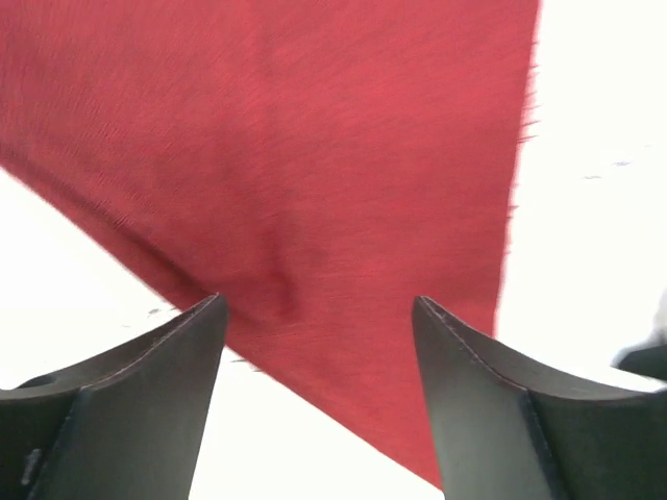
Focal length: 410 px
camera range to the surface at <206, 411>: 12.7 cm
distance from camera to the surface at <603, 16>: 25.5 cm
front-most of the surface at <92, 402>, the surface at <412, 91>: the surface at <92, 402>
farther from lens, the surface at <518, 109> or the surface at <303, 157>: the surface at <518, 109>
Euclidean distance the surface at <518, 109> to the surface at <603, 16>: 8.7 cm
camera range to the surface at <123, 42>: 15.8 cm
